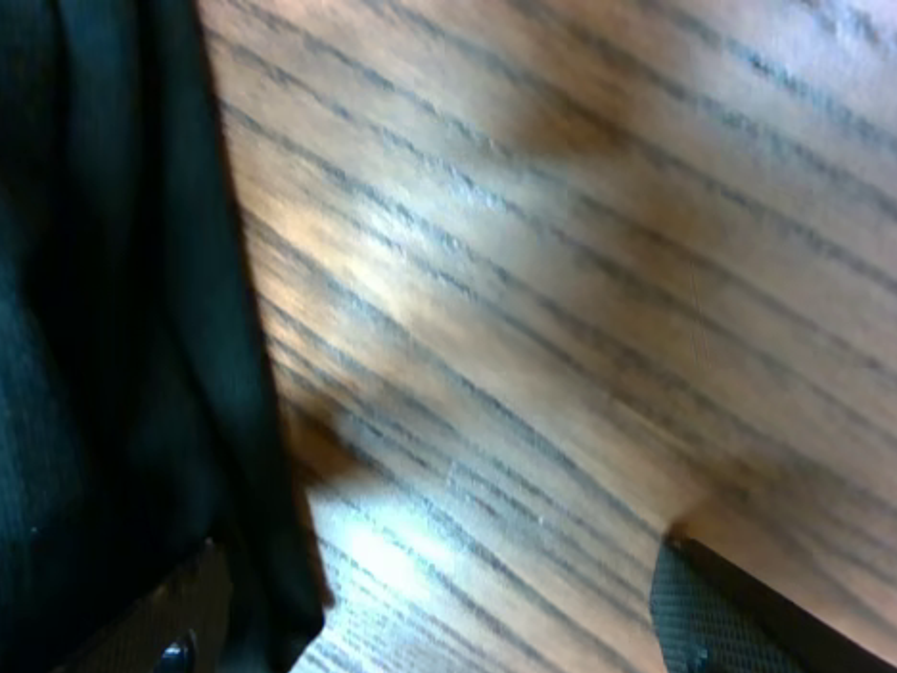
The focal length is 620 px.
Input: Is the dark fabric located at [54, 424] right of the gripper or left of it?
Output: Left, that's it.
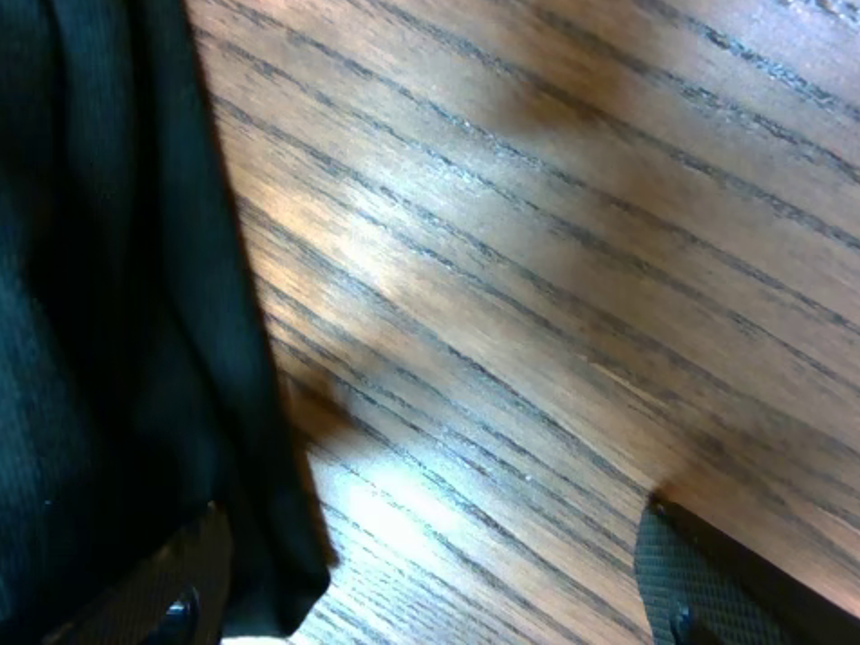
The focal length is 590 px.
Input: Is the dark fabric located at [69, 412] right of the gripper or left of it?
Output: Left, that's it.
